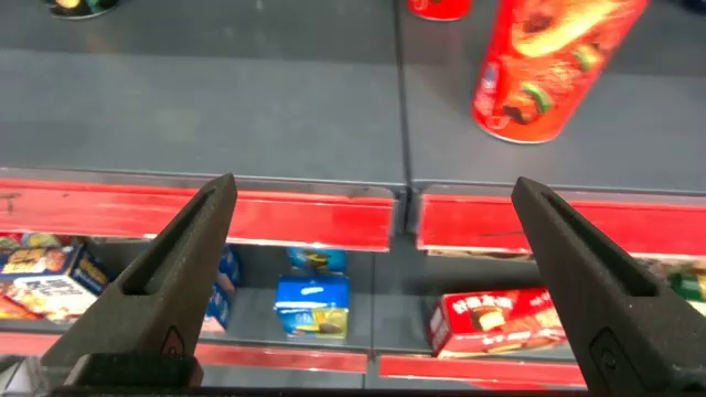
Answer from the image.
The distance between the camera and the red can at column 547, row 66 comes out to 207 millimeters.
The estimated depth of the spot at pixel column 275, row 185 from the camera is 232 millimeters.
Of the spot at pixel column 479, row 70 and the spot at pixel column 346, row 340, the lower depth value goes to the spot at pixel column 479, row 70.
